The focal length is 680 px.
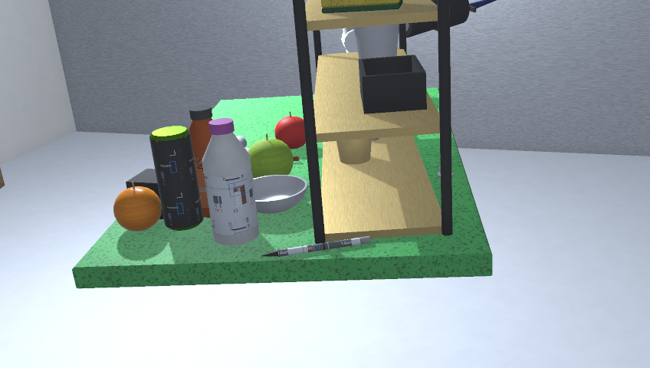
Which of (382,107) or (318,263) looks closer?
(318,263)

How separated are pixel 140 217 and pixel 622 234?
1905 mm

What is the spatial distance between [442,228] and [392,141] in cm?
36.2

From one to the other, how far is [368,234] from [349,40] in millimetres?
701

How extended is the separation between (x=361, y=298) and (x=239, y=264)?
128.8cm

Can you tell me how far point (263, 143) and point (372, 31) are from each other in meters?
0.24

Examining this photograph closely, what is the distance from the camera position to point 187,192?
2.979ft

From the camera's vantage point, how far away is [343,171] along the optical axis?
106.4 centimetres

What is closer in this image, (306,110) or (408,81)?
(306,110)

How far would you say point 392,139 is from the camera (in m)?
1.19

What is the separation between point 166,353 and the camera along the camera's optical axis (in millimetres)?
1883

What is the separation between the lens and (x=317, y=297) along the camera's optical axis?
82.68 inches

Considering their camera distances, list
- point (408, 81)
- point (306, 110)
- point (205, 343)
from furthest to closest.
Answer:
point (205, 343) → point (408, 81) → point (306, 110)

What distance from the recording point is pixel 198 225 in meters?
0.94

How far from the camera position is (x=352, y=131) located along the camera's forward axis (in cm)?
80.8

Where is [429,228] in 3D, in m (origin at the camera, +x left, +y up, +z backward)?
(-0.130, -0.055, -0.852)

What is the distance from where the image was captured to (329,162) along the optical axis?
1106mm

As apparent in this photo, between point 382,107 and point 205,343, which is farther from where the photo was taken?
point 205,343

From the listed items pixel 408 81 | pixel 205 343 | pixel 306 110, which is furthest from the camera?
pixel 205 343

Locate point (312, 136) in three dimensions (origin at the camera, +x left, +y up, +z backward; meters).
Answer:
(0.015, 0.056, -0.804)

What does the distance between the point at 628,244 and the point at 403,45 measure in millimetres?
1382

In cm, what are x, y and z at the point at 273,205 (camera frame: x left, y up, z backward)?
(7.0, -2.8, -92.4)

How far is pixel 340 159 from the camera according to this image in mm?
1102
